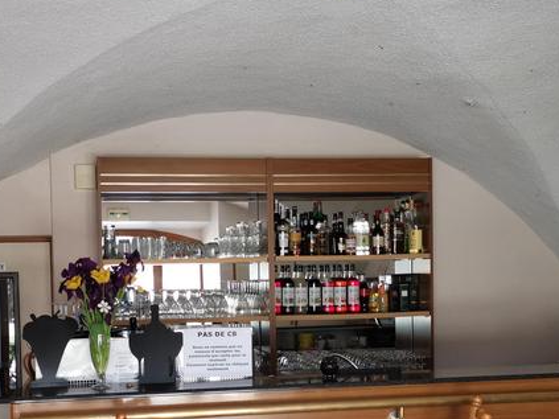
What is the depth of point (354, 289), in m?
5.285
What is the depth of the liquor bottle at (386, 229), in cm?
512.0
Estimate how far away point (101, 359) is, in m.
3.344
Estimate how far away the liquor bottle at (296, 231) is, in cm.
523.2
